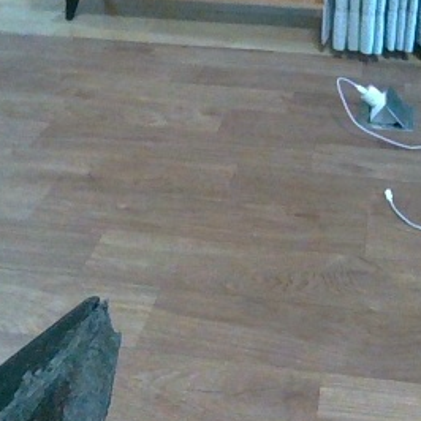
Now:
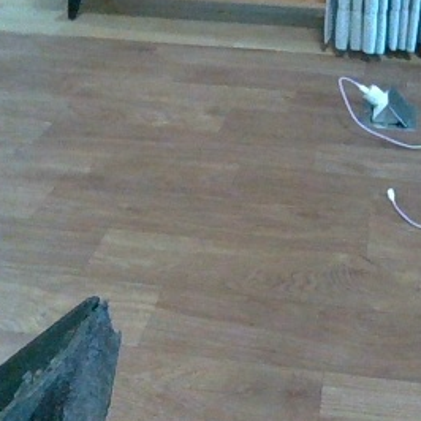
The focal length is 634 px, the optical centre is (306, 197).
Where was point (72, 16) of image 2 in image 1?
[69, 17]
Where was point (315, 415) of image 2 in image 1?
[313, 416]
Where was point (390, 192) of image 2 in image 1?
[387, 192]
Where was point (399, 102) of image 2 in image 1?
[397, 102]
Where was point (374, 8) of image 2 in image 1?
[371, 9]
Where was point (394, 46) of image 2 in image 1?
[392, 47]
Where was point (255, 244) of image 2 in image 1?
[253, 245]
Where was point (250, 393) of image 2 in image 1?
[248, 394]
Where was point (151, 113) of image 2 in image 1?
[148, 113]
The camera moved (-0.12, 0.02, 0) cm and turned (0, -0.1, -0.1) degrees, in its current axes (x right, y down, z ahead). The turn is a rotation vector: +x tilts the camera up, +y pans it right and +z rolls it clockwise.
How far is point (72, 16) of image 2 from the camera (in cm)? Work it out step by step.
Match in image 1: (69, 17)
Lens distortion: small
Corrected for the turn = (69, 17) rotated by (0, 0.1, 0.1) degrees = (71, 17)
Disparity in x = 71 - 72 = -1 px, too small to triangulate
Depth ≈ 185.7 cm
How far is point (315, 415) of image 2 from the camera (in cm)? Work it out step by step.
Match in image 1: (313, 416)
Lens distortion: small
Corrected for the turn = (313, 416) rotated by (0, 0.1, 0.1) degrees = (314, 416)
Disparity in x = 314 - 315 = -1 px, too small to triangulate
Depth ≈ 74.4 cm
